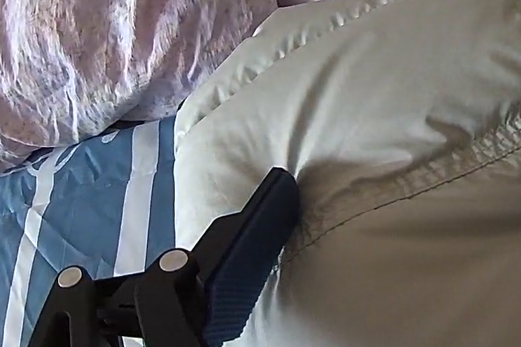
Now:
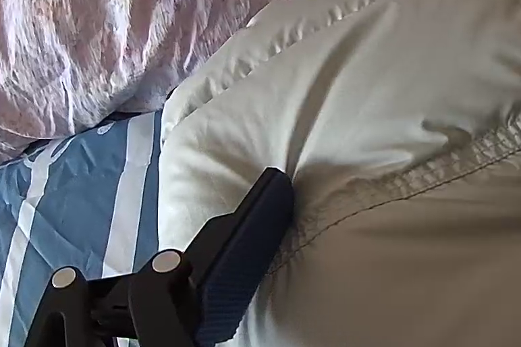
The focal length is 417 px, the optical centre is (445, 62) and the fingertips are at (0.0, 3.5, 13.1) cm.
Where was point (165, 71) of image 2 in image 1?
[168, 81]
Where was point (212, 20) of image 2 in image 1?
[216, 31]
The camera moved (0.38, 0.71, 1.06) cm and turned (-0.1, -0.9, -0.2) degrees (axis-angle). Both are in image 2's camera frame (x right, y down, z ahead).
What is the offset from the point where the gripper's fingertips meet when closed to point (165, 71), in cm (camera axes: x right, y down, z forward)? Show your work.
In image 1: (168, 81)
Lens distortion: too large to triangulate
Estimated depth ≈ 27.3 cm
Right of the camera ≈ -22.0 cm
Down from the camera ≈ 0.7 cm
From the fingertips = (right, down, depth) − fingertips = (-22.0, 0.7, 27.3) − (0.0, 3.5, 13.1) = (-22.0, -2.8, 14.2) cm
If I closed now, would that point be between the fingertips? no
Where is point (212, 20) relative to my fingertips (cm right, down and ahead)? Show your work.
In image 1: (216, 31)
Lens distortion: too large to triangulate
Estimated depth ≈ 27.7 cm
Right of the camera ≈ -17.4 cm
Down from the camera ≈ -3.1 cm
From the fingertips = (right, down, depth) − fingertips = (-17.4, -3.1, 27.7) − (0.0, 3.5, 13.1) = (-17.4, -6.6, 14.6) cm
If I closed now, would that point be between the fingertips? no
